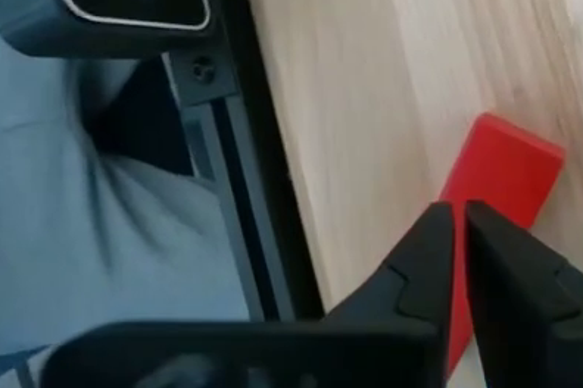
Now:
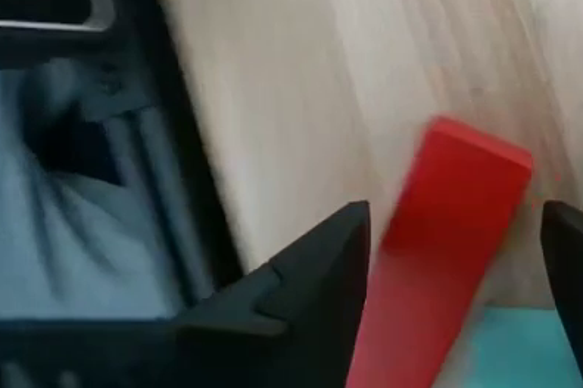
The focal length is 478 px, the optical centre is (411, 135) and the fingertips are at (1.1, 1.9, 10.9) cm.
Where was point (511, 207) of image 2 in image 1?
[544, 193]
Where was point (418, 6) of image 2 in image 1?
[471, 16]
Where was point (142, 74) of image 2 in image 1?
[230, 65]
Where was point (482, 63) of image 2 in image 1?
[523, 68]
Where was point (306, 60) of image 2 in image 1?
[372, 60]
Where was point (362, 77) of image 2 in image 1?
[420, 75]
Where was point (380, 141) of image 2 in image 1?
[433, 132]
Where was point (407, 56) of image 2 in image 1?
[459, 59]
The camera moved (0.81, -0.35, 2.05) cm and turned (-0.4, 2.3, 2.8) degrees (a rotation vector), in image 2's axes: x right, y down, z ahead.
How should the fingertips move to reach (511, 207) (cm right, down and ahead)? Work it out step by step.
Match in image 1: (544, 193)
Lens distortion: small
With the camera's turn undone = (544, 193) rotated by (0.4, -2.3, -2.8) degrees = (526, 183)
Shift in y = 183 - 207 = -24 px
Pixels from centre = 183 - 135 = 48 px
Depth = (focal length · move down - pixels from centre · move ahead) / shift = (478 · (-0.35) - 48 · 2.05) / (-24) = (-167.3 - 98.4) / (-24) = -265.7 / (-24) = 11.1 cm
Right of the camera = (x - centre x) · depth / focal length = (511 - 411) · 11.1 / 478 = 2.3 cm
Down from the camera = (y - centre y) · depth / focal length = (207 - 135) · 11.1 / 478 = 1.7 cm
From the fingertips = (right, down, depth) - fingertips = (2.3, 1.7, 11.1) - (1.1, 1.9, 10.9) = (1.2, -0.2, 0.2) cm
Is that point where the fingertips would close? yes
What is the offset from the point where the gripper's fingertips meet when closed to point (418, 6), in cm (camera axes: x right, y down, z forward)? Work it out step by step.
Match in image 1: (471, 16)
Lens distortion: small
With the camera's turn undone = (471, 16) rotated by (0.4, -2.3, -2.8) degrees = (446, 11)
Shift in x = 446 - 418 = 28 px
Pixels from centre = 446 - 411 = 35 px
Depth = (focal length · move right - pixels from centre · move ahead) / shift = (478 · 0.81 - 35 · 2.05) / 28 = (387.18 - 71.75) / 28 = 315.43 / 28 = 11.3 cm
Right of the camera = (x - centre x) · depth / focal length = (418 - 411) · 11.3 / 478 = 0.2 cm
Down from the camera = (y - centre y) · depth / focal length = (6 - 135) · 11.3 / 478 = -3.0 cm
From the fingertips = (right, down, depth) - fingertips = (0.2, -3.0, 11.3) - (1.1, 1.9, 10.9) = (-0.9, -4.9, 0.4) cm
Is that point where the fingertips would close? no
